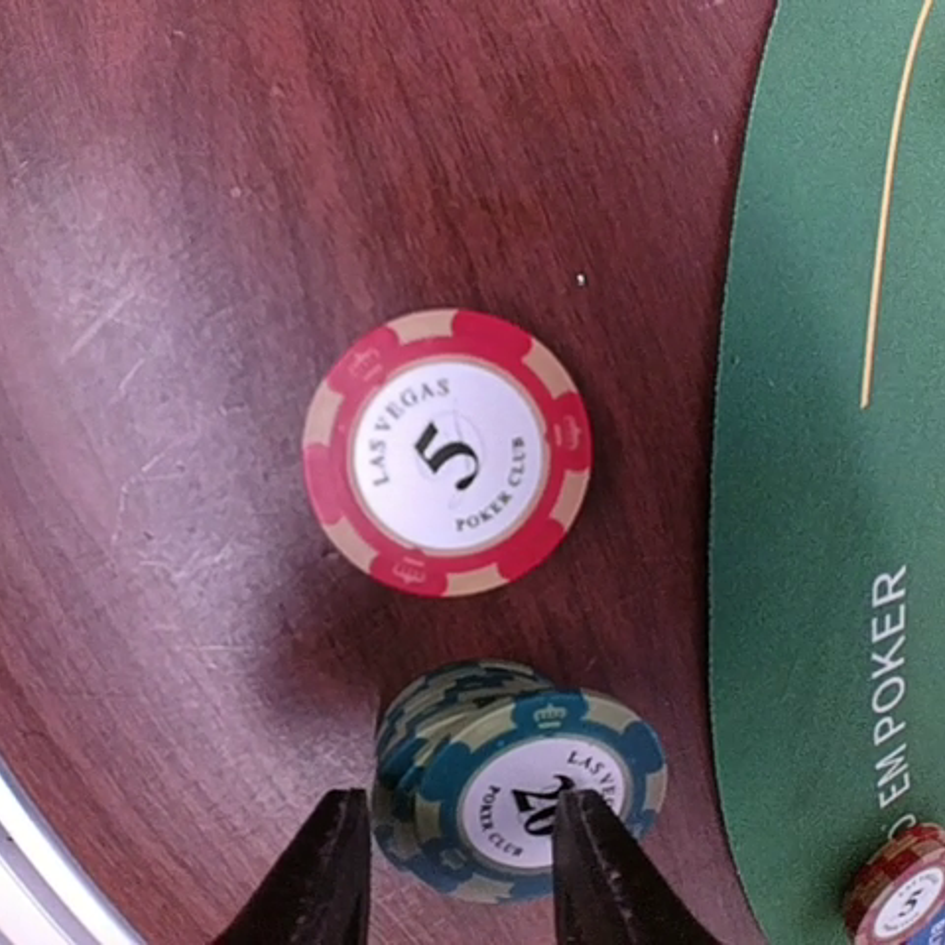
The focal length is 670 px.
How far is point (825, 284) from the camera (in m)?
0.11
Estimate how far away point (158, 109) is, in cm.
9.9
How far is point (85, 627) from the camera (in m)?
0.11
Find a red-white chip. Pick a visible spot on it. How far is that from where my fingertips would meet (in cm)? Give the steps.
Where the fingertips would meet: at (461, 825), depth ~ 9.2 cm
Red-white chip: at (447, 447), depth ~ 8.9 cm
Ahead = object depth - fingertip depth = 8.9 - 9.2 = -0.3 cm
Right of the fingertips ~ -0.2 cm
Down from the fingertips ~ -5.7 cm
Straight-line distance = sqrt(ahead**2 + right**2 + down**2) = sqrt((-0.3)**2 + (-0.2)**2 + (-5.7)**2) = 5.7 cm
